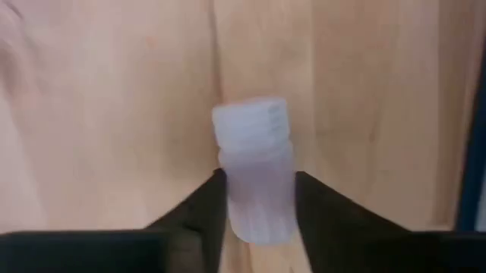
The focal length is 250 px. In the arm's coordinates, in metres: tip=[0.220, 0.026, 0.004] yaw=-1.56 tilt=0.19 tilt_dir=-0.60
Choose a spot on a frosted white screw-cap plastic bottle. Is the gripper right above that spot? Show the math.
Frosted white screw-cap plastic bottle: at (252, 130)
Going straight down, the gripper lands at: (264, 179)
Error right in the picture ≈ -0.006 m
Error up in the picture ≈ 0.022 m
Picture right, in the arm's axes = (cos(yaw), sin(yaw)) = (cos(-1.56), sin(-1.56)) = (0.011, -1.000)
Picture up, in the arm's axes = (-sin(yaw), cos(yaw)) = (1.000, 0.011)
Move = error right × picture right + error up × picture up = -0.006 × (0.011, -1.000) + 0.022 × (1.000, 0.011) = (0.022, 0.006) m
New position = tip + move = (0.220, 0.026) + (0.022, 0.006) = (0.242, 0.032) m
Length of the move = √(0.022² + 0.006²) = 0.023 m
Lined up (within 0.02 m)? 0.023 ≥ 0.02, so no
